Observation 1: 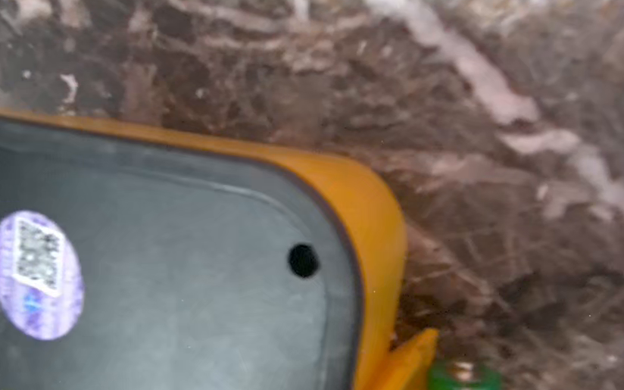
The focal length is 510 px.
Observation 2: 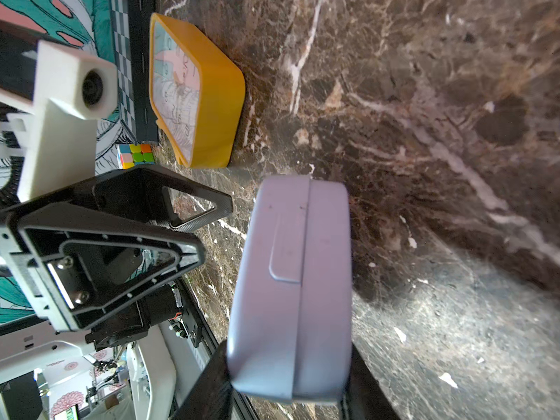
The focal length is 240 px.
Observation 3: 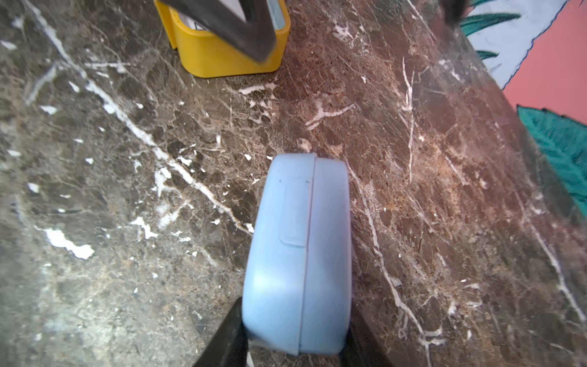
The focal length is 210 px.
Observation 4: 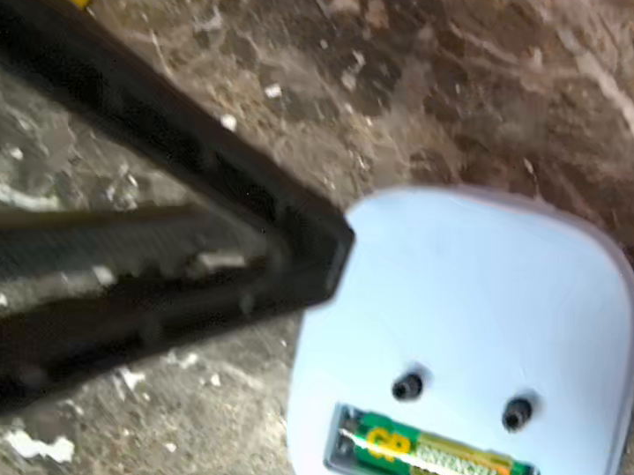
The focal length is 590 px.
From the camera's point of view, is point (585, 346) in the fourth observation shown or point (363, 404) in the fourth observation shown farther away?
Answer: Point (363, 404) in the fourth observation shown.
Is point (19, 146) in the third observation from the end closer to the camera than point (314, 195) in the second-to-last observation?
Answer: No.
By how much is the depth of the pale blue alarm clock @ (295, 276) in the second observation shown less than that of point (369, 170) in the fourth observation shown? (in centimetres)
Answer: 13.3 cm.
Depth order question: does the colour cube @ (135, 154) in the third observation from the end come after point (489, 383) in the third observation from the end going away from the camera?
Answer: Yes.
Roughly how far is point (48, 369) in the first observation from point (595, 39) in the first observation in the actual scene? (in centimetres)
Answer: ~11.4 cm.
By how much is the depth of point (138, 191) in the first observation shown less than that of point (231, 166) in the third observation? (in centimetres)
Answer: 9.9 cm.
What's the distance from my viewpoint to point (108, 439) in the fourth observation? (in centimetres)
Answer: ~25.4 cm.
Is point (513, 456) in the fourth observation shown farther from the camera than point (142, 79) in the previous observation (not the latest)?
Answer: No.
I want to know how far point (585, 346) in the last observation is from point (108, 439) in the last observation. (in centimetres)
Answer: ~18.6 cm.
